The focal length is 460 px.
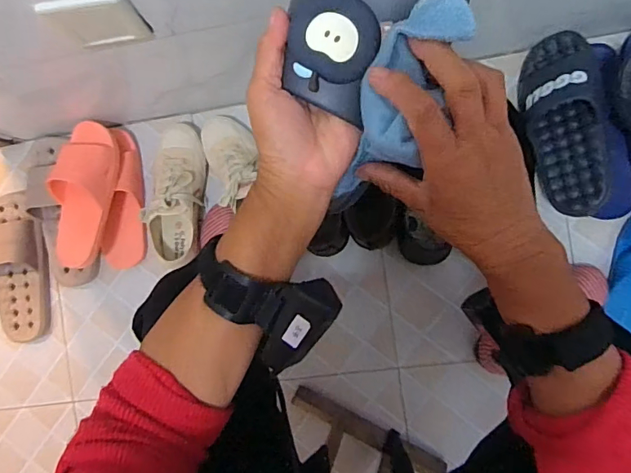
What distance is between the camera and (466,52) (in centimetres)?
75.5

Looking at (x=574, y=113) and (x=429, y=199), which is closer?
(x=429, y=199)

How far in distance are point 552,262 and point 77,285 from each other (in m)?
0.838

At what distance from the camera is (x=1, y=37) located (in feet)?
2.616

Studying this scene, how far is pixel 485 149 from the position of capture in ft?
0.934

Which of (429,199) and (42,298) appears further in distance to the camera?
(42,298)

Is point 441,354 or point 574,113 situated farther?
point 441,354

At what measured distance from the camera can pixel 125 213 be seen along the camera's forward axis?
2.707 ft

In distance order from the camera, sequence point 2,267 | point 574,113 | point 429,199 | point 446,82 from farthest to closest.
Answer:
point 2,267
point 574,113
point 429,199
point 446,82

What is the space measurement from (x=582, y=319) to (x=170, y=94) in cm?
76.1

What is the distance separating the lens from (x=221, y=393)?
1.106ft

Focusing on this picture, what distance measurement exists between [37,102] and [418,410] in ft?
3.039

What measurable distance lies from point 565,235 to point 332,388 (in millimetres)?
474

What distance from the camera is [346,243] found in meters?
0.813

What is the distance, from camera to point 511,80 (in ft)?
2.579

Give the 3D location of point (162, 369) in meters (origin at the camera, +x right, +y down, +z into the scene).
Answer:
(-0.107, 0.093, 0.320)

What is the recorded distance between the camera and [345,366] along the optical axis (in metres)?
0.832

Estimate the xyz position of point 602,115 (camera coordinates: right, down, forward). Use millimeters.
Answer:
(407, -173, 678)

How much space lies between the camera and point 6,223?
0.859m

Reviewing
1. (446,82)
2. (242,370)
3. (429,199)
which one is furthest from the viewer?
(242,370)

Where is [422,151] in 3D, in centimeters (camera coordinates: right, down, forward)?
(6.6, -5.3, 29.2)

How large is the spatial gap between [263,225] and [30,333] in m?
0.786

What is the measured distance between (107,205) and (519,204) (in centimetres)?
67.7
